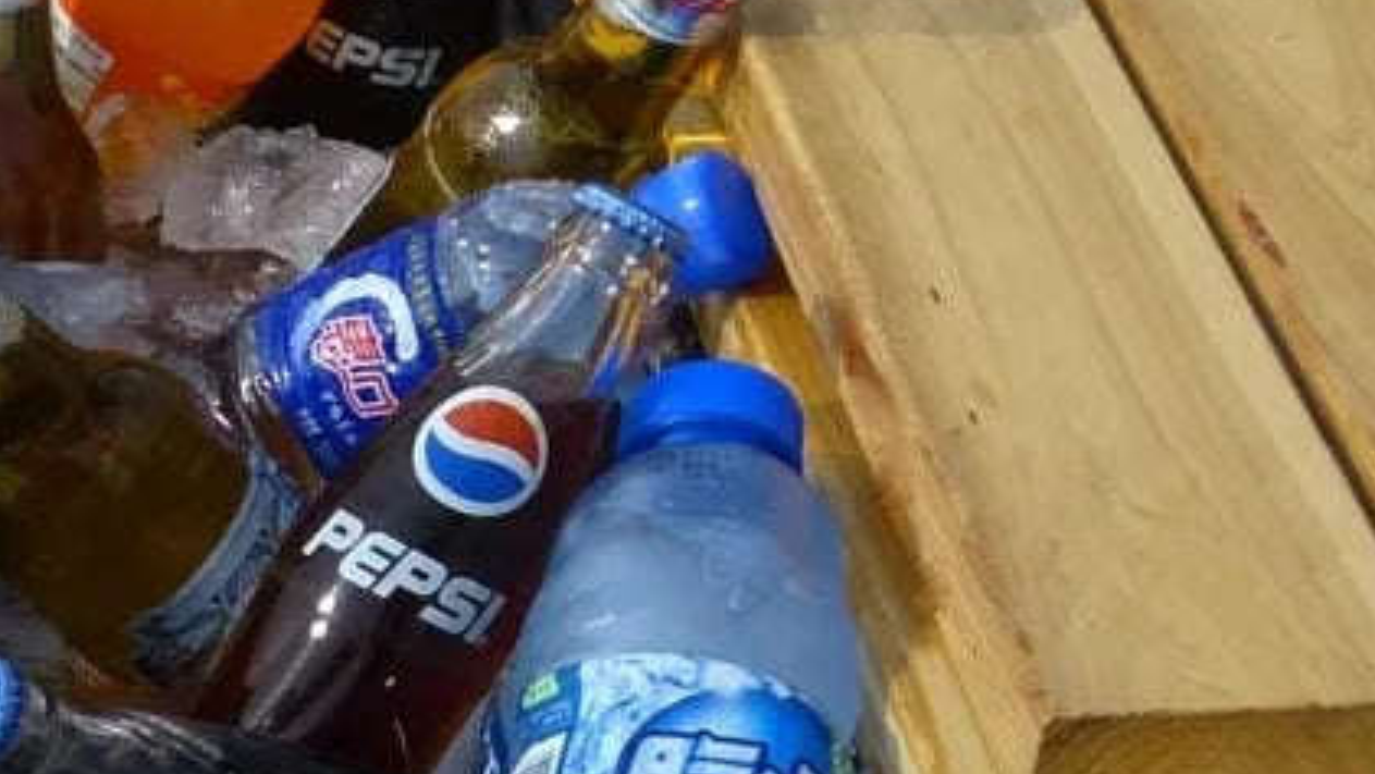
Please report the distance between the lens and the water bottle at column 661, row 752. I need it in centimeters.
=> 112.1cm.
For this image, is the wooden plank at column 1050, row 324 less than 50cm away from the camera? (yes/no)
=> No.
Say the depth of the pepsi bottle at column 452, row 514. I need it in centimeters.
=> 118.9cm.
